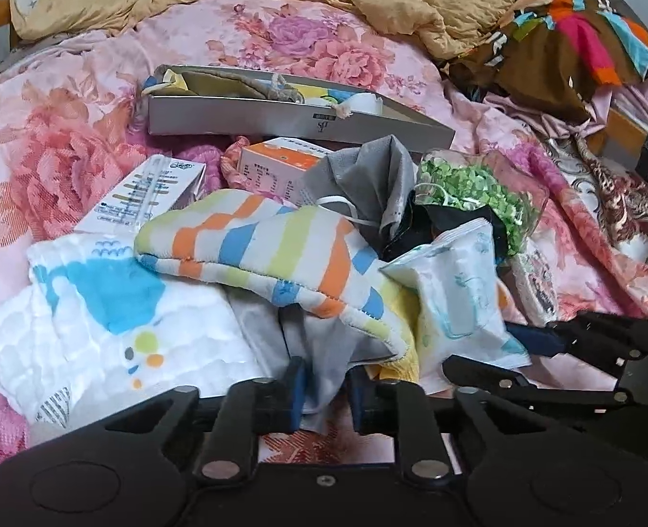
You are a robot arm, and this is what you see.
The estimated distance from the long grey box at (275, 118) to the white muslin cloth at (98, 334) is 252 millimetres.
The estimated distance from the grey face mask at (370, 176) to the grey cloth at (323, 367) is 121 millimetres.
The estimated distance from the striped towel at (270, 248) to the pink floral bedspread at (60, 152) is 178 millimetres.
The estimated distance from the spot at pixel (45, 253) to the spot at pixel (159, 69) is 391 millimetres.
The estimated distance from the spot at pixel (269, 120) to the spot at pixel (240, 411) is 284 millimetres.
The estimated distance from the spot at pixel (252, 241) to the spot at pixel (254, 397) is 75 millimetres.
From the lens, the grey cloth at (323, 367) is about 138 millimetres away.
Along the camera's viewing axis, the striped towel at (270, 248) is 150 millimetres out.
